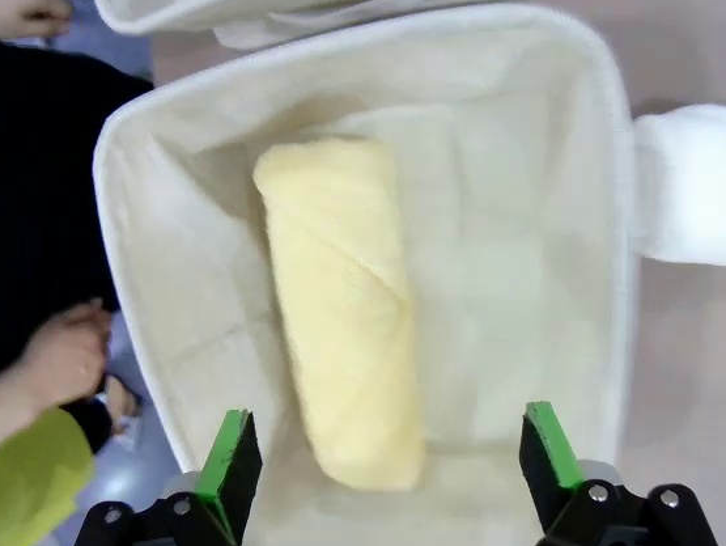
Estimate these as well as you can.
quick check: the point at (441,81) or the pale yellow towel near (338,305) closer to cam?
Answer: The closer one is the point at (441,81).
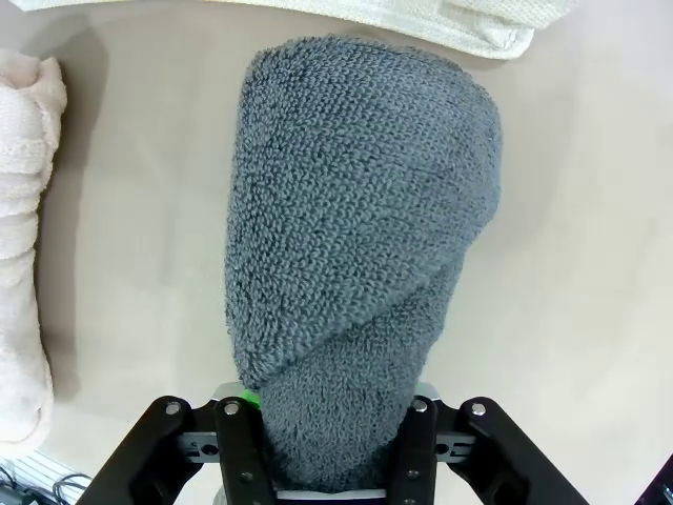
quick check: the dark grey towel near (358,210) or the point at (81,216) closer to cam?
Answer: The closer one is the dark grey towel near (358,210).
